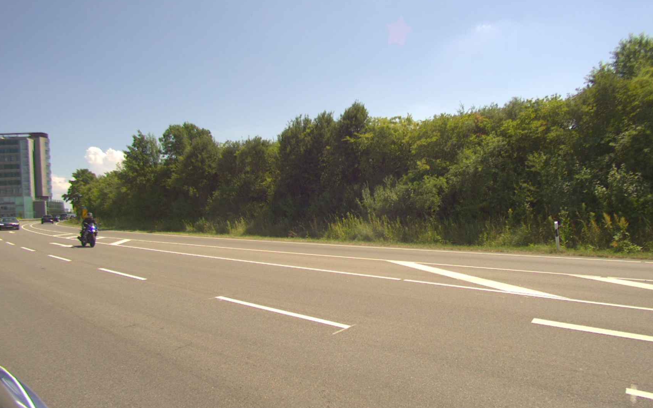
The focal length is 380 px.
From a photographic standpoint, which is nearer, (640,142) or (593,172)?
(640,142)

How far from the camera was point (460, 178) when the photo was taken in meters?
17.8

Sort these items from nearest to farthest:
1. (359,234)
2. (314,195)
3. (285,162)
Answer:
(359,234) < (314,195) < (285,162)

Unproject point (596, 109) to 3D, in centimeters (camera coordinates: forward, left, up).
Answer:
(1573, -1115, 381)

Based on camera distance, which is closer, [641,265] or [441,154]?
[641,265]

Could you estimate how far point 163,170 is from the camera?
41960 millimetres

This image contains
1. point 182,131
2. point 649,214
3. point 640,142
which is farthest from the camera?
point 182,131

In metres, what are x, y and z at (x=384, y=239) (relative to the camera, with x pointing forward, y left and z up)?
(19.20, -2.89, -1.72)

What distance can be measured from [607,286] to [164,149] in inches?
1523

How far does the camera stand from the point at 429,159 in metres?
19.4

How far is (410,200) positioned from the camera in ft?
64.1

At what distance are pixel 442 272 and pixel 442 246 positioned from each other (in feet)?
22.1

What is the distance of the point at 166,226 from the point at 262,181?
11.1 metres

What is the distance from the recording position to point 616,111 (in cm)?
1620

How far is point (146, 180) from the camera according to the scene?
133ft

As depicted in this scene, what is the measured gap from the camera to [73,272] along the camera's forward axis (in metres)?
10.4

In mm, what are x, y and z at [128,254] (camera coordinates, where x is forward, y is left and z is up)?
(15039, 7754, -1924)

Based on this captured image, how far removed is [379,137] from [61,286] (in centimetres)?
1843

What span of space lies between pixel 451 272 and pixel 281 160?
768 inches

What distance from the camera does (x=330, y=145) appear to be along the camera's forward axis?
2571 centimetres

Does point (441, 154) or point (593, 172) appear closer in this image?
point (593, 172)

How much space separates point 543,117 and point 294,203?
1507 cm

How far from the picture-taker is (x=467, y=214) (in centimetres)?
1792
